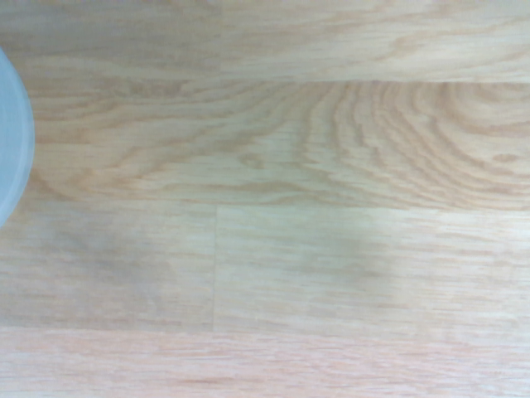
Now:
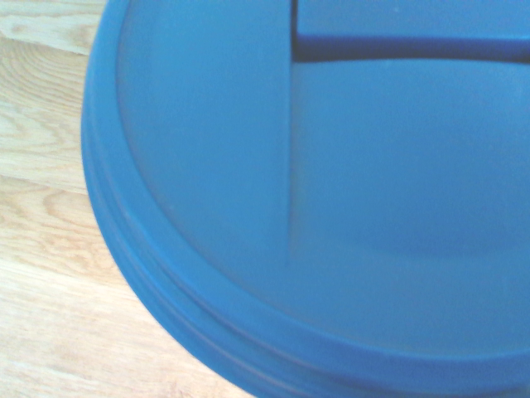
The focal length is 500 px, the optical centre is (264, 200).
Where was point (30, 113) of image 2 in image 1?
out of view
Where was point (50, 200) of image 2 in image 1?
out of view
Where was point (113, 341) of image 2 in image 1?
out of view
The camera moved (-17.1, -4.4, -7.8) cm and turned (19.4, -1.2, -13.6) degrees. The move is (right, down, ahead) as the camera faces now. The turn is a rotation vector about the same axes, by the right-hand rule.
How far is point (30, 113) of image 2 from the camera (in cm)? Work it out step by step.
In image 1: out of view, so can't triangulate
Depth ≈ 32.1 cm
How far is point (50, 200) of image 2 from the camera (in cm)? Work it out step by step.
In image 1: out of view, so can't triangulate
Depth ≈ 29.7 cm
